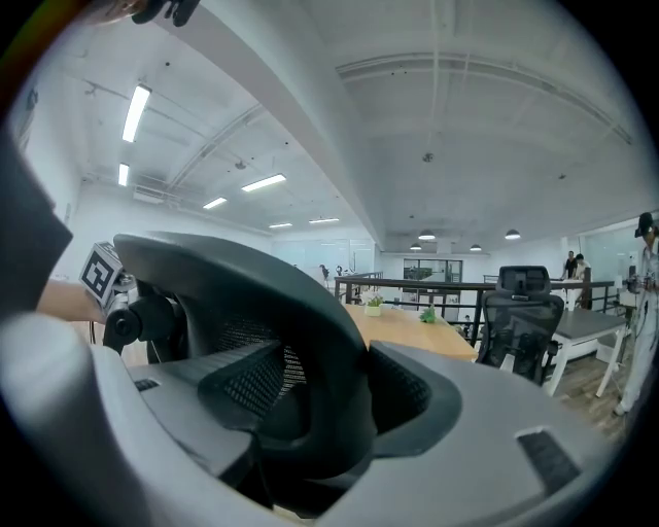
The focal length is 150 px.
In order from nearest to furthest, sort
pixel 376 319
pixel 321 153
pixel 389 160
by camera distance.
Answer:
pixel 376 319
pixel 321 153
pixel 389 160

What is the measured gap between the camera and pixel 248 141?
2238mm

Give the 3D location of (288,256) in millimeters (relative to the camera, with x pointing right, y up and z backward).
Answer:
(-1621, 226, -6118)

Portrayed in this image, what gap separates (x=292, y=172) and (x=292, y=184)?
1.864 ft

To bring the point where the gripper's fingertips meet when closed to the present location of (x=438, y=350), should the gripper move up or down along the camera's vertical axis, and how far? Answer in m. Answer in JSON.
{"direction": "down", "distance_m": 0.335}

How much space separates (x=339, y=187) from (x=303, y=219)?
4.463 metres

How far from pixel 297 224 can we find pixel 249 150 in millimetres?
3711

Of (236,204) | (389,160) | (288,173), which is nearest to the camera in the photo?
(389,160)

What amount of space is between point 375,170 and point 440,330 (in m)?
3.284

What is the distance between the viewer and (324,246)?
5.750 m

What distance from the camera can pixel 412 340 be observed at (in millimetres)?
692

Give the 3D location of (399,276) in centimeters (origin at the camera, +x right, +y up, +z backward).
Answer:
(278.9, -55.9, -588.6)

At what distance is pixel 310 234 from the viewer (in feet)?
19.533

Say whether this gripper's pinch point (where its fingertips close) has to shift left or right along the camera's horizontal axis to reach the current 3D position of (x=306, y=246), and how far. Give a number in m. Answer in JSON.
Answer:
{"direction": "left", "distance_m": 0.880}

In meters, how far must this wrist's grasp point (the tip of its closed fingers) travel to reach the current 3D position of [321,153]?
1.514

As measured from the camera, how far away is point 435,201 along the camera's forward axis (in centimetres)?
372.8

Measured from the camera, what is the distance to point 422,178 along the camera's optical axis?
297.3 centimetres

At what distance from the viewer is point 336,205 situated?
5.308 m

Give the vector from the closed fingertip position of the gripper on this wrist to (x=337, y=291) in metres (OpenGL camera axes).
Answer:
(0.095, -0.268, -1.567)

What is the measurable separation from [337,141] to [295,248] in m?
5.063

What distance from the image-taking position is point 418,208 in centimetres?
432.2

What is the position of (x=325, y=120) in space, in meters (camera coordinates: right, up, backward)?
(-0.027, 1.184, -1.032)

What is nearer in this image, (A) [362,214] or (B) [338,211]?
(A) [362,214]

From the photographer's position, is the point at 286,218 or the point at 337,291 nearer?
the point at 337,291

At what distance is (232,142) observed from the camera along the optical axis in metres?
2.181

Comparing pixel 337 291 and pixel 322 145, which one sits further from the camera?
pixel 337 291

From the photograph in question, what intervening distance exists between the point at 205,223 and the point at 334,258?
15.977 feet
